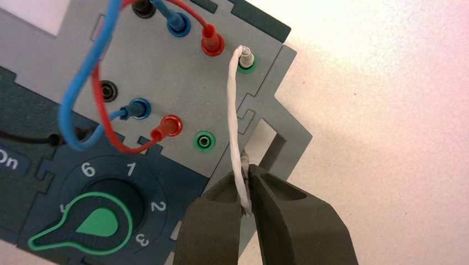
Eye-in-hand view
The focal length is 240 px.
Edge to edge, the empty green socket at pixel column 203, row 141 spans 14 millimeters.
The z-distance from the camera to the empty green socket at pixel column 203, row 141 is 155 millimeters.
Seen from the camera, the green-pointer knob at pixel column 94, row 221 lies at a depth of 140 millimeters.
